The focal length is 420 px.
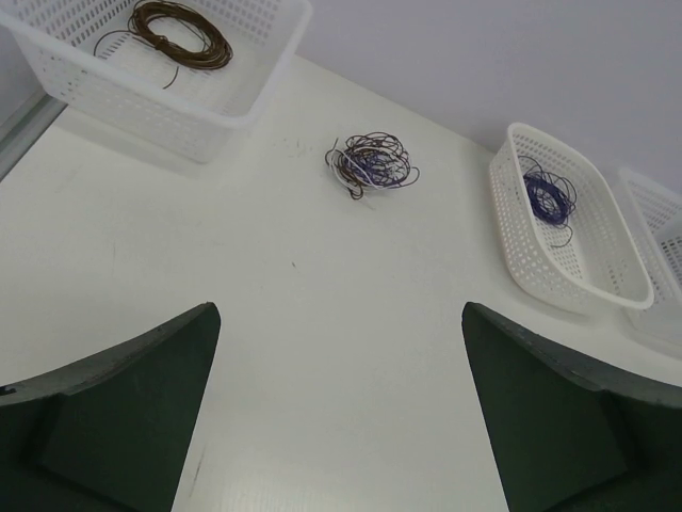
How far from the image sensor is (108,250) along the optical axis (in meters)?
0.401

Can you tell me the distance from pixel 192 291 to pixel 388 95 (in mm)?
537

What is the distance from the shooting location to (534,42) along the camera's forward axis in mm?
664

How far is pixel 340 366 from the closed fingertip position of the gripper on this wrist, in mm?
305

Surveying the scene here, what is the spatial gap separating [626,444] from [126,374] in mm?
92

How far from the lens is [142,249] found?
1.366 ft

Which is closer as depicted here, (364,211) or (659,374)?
(364,211)

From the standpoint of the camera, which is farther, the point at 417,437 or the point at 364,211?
the point at 364,211

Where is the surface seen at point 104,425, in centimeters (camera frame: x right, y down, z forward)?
(-4.6, 3.1, 8.0)

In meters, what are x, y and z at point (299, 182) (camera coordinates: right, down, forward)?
(-0.058, -0.106, 0.557)

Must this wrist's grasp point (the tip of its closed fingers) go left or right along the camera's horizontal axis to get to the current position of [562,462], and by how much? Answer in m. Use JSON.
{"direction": "right", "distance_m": 0.045}

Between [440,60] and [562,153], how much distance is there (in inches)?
11.94

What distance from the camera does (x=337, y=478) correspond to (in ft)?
1.247

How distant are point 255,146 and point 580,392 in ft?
1.764

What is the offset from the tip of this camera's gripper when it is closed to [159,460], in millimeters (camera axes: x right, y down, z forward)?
(-44, 32, -47)

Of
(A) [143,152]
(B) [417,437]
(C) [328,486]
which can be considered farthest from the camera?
(A) [143,152]

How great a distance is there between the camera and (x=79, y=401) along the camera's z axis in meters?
0.072

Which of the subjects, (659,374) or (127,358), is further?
(659,374)

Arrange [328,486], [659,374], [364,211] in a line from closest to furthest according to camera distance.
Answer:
[328,486] < [364,211] < [659,374]

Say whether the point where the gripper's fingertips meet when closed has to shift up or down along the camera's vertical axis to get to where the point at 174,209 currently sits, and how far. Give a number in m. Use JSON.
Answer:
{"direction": "up", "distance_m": 0.075}

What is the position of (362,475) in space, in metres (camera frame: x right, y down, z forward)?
(0.018, 0.200, 0.391)

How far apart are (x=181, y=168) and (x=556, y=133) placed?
0.684 meters

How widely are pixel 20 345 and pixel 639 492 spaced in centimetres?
40.6

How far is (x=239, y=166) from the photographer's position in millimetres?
527

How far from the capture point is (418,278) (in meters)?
0.556

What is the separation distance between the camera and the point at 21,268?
0.361 meters

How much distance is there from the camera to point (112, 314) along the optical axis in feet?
1.223
